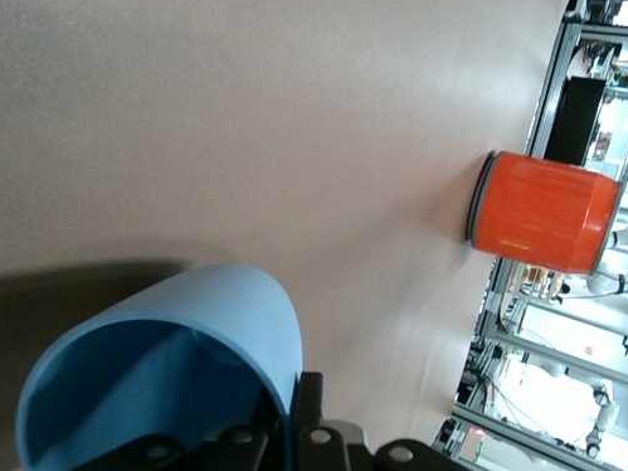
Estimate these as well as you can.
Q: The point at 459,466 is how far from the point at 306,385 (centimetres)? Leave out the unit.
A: 5.6
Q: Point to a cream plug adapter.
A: Not in this picture
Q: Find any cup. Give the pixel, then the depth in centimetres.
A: 188,349, 22.1 centimetres
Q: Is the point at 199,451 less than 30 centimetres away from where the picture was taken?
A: Yes
